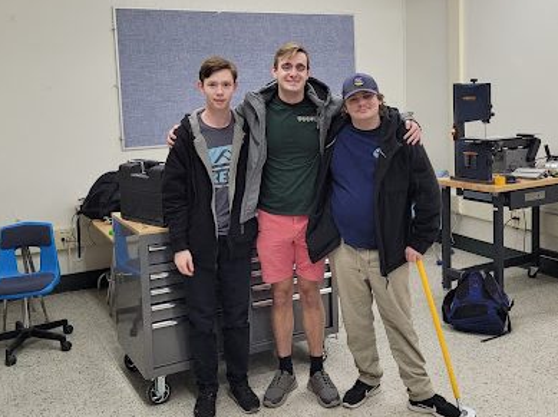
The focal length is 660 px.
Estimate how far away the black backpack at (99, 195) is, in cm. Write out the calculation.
Edges: (103, 173), (103, 219)
True size ~ 32.2 cm
Size in the image = 219 - 173 = 46 px
Distance = focal length * true size / size in the image = 660 * 32.2 / 46 = 462.0 cm
